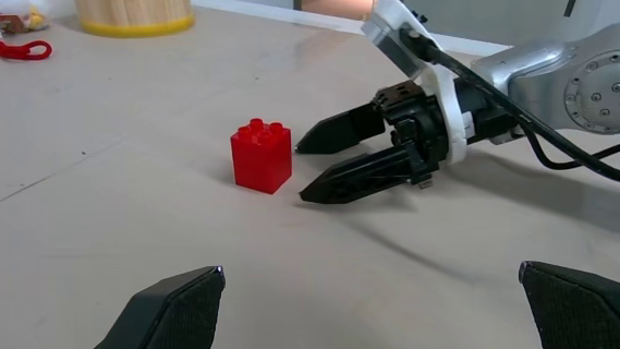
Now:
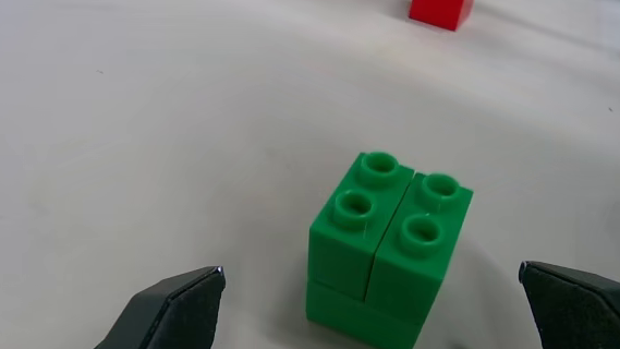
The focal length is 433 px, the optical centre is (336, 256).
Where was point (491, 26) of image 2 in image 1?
[472, 253]
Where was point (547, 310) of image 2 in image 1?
on the gripper
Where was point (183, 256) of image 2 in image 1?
out of view
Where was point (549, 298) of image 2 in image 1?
on the gripper
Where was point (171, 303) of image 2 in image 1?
on the gripper
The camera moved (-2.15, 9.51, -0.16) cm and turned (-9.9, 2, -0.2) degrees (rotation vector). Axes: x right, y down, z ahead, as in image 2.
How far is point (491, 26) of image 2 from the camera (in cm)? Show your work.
In image 1: (472, 253)
Lens distortion: small
Corrected for the turn = (472, 253) rotated by (9.9, -2, 0.2) degrees = (458, 178)
Parallax in y = 178 - 26 = 152 px
Pixels from centre = 178 - 256 = -78 px
Depth = (focal length * move down - pixels from centre * move ahead) / parallax = (433 * 9.51 - (-78) * (-0.16)) / 152 = (4117.83 - 12.48) / 152 = 4105.35 / 152 = 27.0 cm
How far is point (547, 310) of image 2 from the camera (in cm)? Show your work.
In image 1: it moves with the camera, so can't triangulate
Depth by eye: about 9.2 cm
